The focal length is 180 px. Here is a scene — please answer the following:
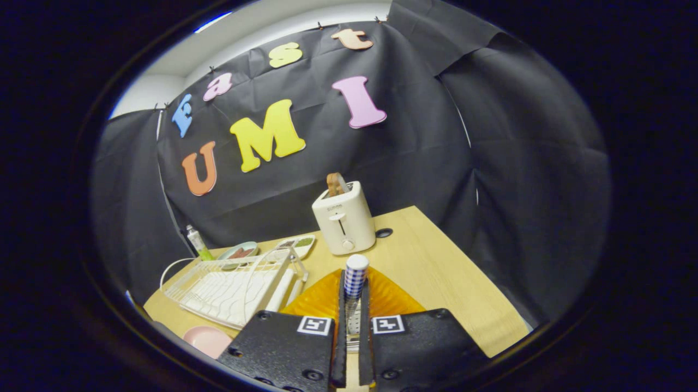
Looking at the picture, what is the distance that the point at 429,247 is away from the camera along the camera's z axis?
35.1 centimetres

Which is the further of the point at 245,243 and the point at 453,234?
the point at 453,234

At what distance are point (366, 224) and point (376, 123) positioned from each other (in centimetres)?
51.2

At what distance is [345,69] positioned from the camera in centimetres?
60.6

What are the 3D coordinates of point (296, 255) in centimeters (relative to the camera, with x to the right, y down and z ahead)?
(-13.3, 14.7, 37.2)

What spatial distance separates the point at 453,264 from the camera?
0.879 ft

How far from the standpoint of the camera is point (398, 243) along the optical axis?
0.415m

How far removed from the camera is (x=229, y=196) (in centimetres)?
72.0

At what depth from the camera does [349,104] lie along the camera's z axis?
0.652 m

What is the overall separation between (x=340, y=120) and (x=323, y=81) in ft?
0.858

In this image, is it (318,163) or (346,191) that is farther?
(318,163)

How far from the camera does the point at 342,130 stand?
2.237ft

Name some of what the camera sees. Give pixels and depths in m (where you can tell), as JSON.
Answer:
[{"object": "white toaster", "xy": [343, 218], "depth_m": 0.396}, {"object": "orange basket", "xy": [390, 296], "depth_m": 0.094}, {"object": "wooden table", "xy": [435, 272], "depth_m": 0.267}, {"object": "spoon", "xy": [355, 277], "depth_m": 0.099}, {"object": "pink plate", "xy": [208, 340]}, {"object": "white dish rack", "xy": [234, 286]}]

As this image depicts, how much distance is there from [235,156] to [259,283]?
26.62 inches

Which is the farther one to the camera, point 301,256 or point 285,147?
point 285,147

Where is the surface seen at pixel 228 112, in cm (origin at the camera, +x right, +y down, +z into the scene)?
(-65.6, -52.3, 61.7)

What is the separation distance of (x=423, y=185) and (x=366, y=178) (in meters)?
0.258

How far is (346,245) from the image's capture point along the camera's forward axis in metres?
0.413
